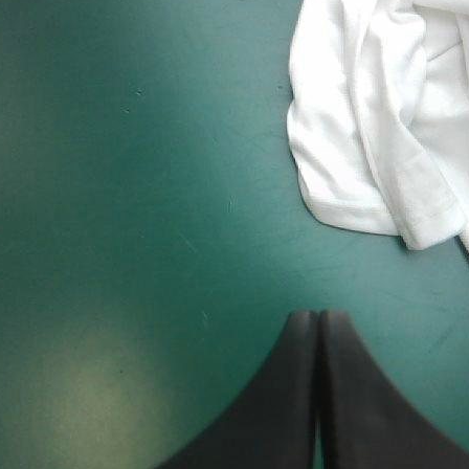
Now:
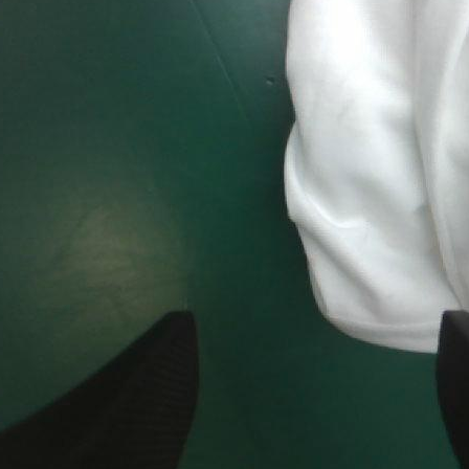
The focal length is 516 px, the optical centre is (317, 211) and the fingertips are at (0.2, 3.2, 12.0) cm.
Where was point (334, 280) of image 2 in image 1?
[312, 174]
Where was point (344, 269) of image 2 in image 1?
[317, 167]
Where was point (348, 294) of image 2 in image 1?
[319, 182]
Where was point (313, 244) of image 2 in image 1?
[301, 156]
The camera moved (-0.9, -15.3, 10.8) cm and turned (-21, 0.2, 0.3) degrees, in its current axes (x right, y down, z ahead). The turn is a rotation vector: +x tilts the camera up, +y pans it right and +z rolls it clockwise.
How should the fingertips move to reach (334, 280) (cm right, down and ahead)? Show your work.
Match in image 1: (312, 174)
Lens distortion: small
Corrected for the turn = (312, 174) rotated by (21, -0.2, -0.3) degrees = (309, -31)
Disparity in y = -31 - 280 = -311 px
Pixels from centre = -31 - 211 = -242 px
Depth = (focal length × move down - pixels from centre × move ahead) / disparity = (516 × (-15.3) - (-242) × 10.8) / (-311) = (-7894.8 - (-2613.6)) / (-311) = -5281.2 / (-311) = 17.0 cm
Right of the camera = (x - centre x) × depth / focal length = (334 - 317) × 17.0 / 516 = 0.6 cm
Down from the camera = (y - centre y) × depth / focal length = (280 - 211) × 17.0 / 516 = 2.3 cm
From the fingertips = (right, down, depth) - fingertips = (0.6, 2.3, 17.0) - (0.2, 3.2, 12.0) = (0.4, -0.9, 5.0) cm
Between the fingers? no
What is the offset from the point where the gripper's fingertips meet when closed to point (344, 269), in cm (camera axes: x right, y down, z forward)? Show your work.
Match in image 1: (317, 167)
Lens distortion: small
Corrected for the turn = (317, 167) rotated by (21, -0.2, -0.3) degrees = (314, -39)
Disparity in y = -39 - 269 = -308 px
Pixels from centre = -39 - 211 = -250 px
Depth = (focal length × move down - pixels from centre × move ahead) / disparity = (516 × (-15.3) - (-250) × 10.8) / (-308) = (-7894.8 - (-2700)) / (-308) = -5194.8 / (-308) = 16.9 cm
Right of the camera = (x - centre x) × depth / focal length = (344 - 317) × 16.9 / 516 = 0.9 cm
Down from the camera = (y - centre y) × depth / focal length = (269 - 211) × 16.9 / 516 = 1.9 cm
From the fingertips = (right, down, depth) - fingertips = (0.9, 1.9, 16.9) - (0.2, 3.2, 12.0) = (0.7, -1.3, 4.9) cm
Between the fingers? no
